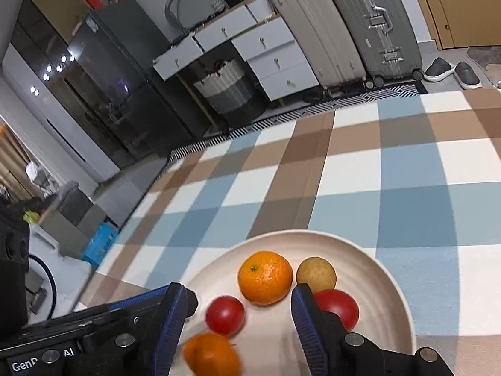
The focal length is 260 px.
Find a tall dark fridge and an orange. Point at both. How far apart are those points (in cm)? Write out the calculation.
Tall dark fridge: pixel (115, 44), depth ≈ 142.7 cm
Orange: pixel (265, 276), depth ≈ 18.2 cm
Offset across the image ≈ 164.9 cm
Depth offset = 142.7 - 18.2 = 124.5 cm
Total distance = sqrt(offset across the image^2 + depth offset^2) = sqrt(164.9^2 + 124.5^2) = 206.6 cm
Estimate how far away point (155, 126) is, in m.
2.04
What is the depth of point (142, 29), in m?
1.57
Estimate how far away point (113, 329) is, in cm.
11.5
